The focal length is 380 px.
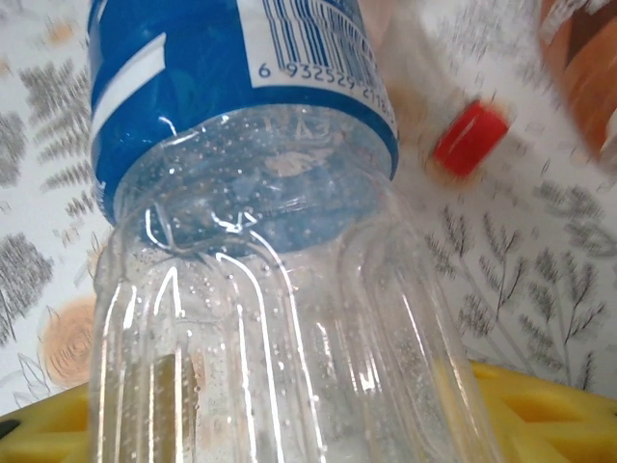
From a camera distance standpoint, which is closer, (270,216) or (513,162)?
(270,216)

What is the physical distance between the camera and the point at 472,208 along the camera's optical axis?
0.607ft

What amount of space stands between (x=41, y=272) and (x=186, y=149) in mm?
164

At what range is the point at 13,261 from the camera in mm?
194

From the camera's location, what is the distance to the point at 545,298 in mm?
171

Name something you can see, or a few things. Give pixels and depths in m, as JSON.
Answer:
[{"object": "red cap", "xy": [469, 139], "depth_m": 0.147}, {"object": "blue-labelled bottle", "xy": [240, 87], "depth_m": 0.077}]

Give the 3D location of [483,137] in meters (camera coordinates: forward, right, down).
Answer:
(0.148, 0.068, -0.037)

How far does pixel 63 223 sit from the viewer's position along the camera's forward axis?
19.8 centimetres

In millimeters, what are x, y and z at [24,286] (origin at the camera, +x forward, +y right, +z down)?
(190, -146, 28)

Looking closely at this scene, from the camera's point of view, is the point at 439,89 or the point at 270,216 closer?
the point at 270,216

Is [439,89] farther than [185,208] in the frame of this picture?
Yes

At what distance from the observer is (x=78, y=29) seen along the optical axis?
0.769ft

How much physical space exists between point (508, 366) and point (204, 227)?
0.152m

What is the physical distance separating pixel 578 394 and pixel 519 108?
173mm

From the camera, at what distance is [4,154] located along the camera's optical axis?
0.697 ft

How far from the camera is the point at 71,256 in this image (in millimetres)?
193

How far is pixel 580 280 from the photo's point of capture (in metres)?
0.172

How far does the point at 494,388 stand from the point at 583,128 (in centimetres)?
14.6
